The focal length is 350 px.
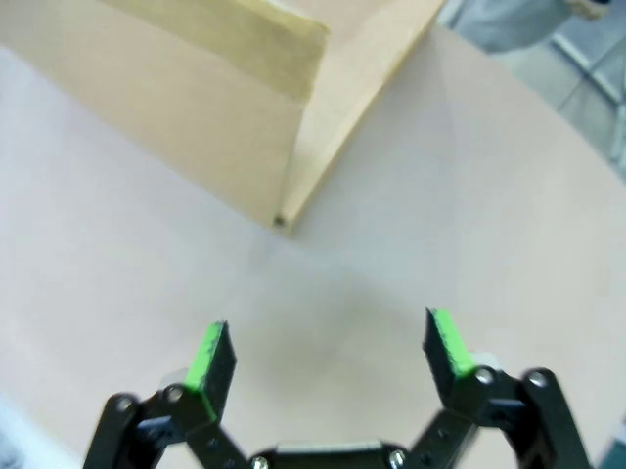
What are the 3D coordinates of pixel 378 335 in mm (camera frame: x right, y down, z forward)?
(55, 78, 287)

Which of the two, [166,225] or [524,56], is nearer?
[166,225]

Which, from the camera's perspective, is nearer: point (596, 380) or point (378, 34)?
point (378, 34)

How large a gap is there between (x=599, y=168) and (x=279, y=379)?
398 mm

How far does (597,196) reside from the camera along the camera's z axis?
295 mm

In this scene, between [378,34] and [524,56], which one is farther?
[524,56]

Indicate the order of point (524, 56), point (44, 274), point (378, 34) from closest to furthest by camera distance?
1. point (378, 34)
2. point (44, 274)
3. point (524, 56)

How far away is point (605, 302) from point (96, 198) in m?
0.53

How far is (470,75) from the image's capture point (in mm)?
300

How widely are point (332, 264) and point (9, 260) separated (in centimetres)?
33.8

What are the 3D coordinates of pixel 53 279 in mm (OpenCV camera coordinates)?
(-251, 37, 280)

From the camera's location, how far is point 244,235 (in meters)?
0.29

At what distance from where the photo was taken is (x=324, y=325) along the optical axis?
0.29m

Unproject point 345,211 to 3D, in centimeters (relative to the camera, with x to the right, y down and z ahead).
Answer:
(2.7, -2.5, 29.0)

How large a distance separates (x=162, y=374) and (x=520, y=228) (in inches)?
13.80

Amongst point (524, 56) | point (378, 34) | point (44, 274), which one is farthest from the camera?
point (524, 56)

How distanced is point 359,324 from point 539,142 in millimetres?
254

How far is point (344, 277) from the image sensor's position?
11.36 inches

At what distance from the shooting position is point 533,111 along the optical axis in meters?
0.30

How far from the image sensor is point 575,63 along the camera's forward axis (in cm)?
111.0

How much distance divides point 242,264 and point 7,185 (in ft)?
0.94

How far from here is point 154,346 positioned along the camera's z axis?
28.2 cm

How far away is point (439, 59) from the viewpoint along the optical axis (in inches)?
11.80
